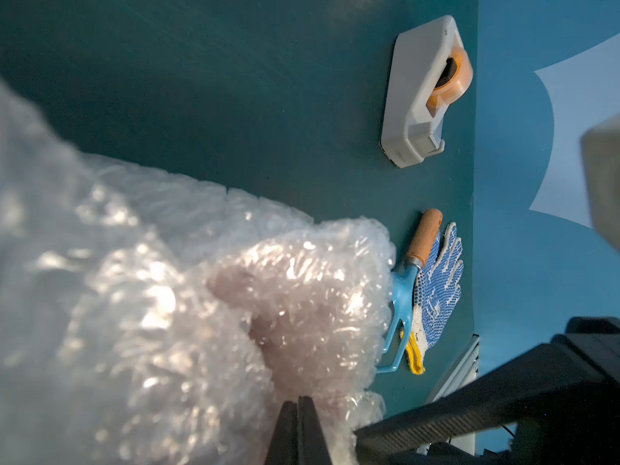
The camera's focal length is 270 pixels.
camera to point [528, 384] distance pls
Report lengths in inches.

about 3.7in

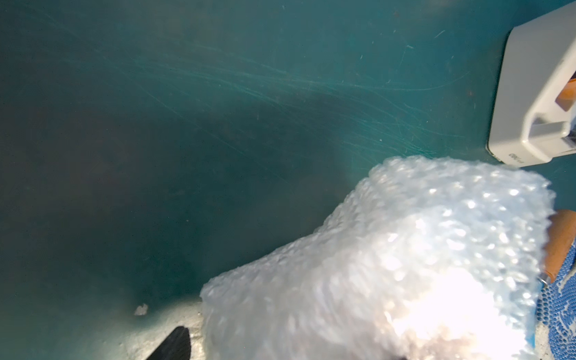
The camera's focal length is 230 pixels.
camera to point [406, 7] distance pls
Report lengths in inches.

about 6.9in

